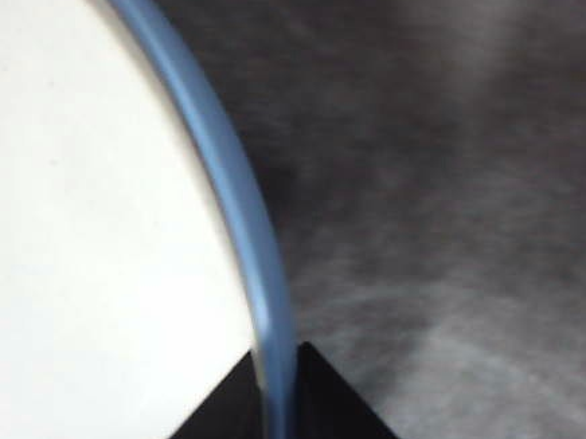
Operator: Can you measure the white plate seen at <15, 235> to the blue plate seen at <222, 168>? Use cm. Tell me briefly.
Robot: approx 9.4 cm
Operator: Which is farther away in this picture, the blue plate seen at <222, 168> or the white plate seen at <15, 235>? Tell me briefly.
Robot: Farther: the white plate
Operator: Checking: how far is point <574, 431> from my camera right now? Use cm. Answer in a sentence.
Robot: The camera is 12.9 cm from point <574, 431>.
Operator: Tell me the distance from the camera to point <363, 438>. Use cm. Tell me briefly.
Robot: 8.5 cm from the camera.
Operator: Please give distance of point <574, 431> from point <508, 7>. Use cm. Tell me briefly.
Robot: Looks like 8.8 cm.
